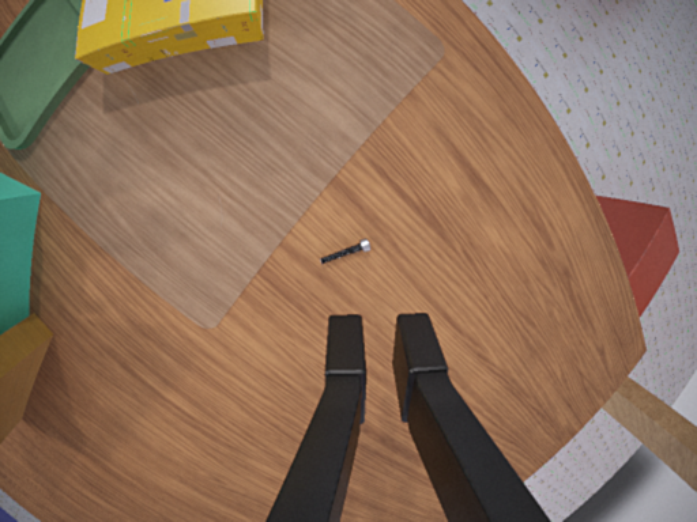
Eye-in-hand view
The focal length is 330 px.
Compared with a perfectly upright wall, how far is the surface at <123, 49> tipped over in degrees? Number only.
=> 1
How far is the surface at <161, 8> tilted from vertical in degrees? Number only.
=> 90
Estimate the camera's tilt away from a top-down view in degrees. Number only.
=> 17
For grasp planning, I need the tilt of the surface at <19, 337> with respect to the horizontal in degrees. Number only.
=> 90
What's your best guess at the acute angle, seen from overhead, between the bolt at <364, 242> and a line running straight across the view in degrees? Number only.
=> 19
